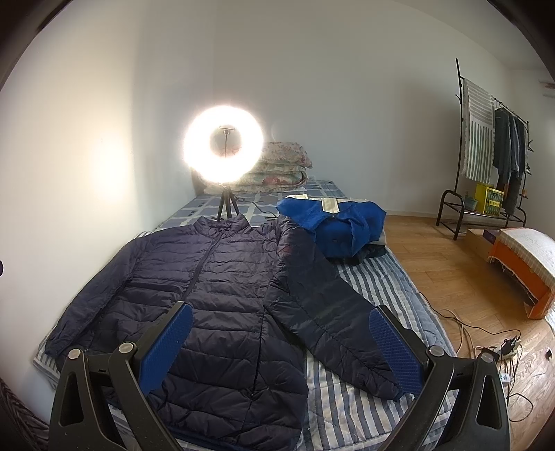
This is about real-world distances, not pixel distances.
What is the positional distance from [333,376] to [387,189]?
1885mm

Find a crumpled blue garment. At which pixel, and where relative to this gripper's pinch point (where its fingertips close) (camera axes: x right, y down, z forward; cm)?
(332, 226), offset (14.1, -6.8, 42.7)

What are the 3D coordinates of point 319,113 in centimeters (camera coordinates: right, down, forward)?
(32.4, -99.1, 147.1)

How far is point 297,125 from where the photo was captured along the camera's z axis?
5.014 feet

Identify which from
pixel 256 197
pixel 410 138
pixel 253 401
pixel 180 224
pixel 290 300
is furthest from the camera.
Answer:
pixel 410 138

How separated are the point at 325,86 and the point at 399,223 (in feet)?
4.510

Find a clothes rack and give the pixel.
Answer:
(461, 138)

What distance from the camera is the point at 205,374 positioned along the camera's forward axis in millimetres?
257

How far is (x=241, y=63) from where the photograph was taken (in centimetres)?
123.1

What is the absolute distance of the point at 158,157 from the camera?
747 mm

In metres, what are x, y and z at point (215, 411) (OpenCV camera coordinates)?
(-0.086, 0.233, 0.206)

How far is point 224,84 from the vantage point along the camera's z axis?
1.317 meters

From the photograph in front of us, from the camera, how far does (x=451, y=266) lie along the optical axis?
110.2 cm

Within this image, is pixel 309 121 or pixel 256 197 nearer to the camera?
pixel 256 197

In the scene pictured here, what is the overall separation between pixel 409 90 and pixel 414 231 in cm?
128.9

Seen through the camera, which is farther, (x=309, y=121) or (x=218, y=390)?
(x=309, y=121)

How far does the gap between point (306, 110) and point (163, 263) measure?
1.522 meters

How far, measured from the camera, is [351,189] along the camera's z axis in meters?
1.795

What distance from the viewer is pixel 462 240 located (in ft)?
4.722
